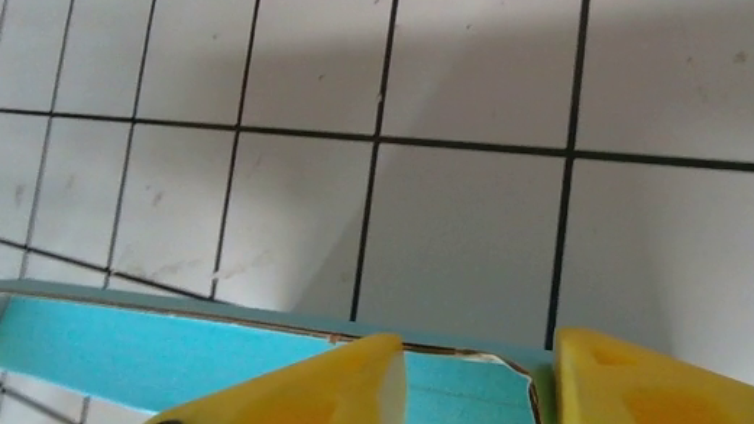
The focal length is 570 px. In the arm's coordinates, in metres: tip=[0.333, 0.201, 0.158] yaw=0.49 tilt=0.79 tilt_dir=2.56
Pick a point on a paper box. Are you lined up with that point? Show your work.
Paper box: at (145, 349)
Going straight down, the gripper lands at: (499, 355)
Error right in the image ≈ -0.104 m
Error up in the image ≈ -0.004 m
Image right, in the arm's axes = (cos(yaw), sin(yaw)) = (cos(0.49), sin(0.49)) = (0.882, 0.471)
Image up, in the arm's axes = (-sin(yaw), cos(yaw)) = (-0.471, 0.882)
Move = error right × image right + error up × image up = -0.104 × (0.882, 0.471) + (-0.004) × (-0.471, 0.882) = (-0.090, -0.053) m
Goal = tip + move = (0.333, 0.201) + (-0.090, -0.053) = (0.243, 0.148) m
Distance to move = √((-0.090)² + (-0.053)²) = 0.104 m
Lined up (within 0.02 m)? 0.104 ≥ 0.02, so no
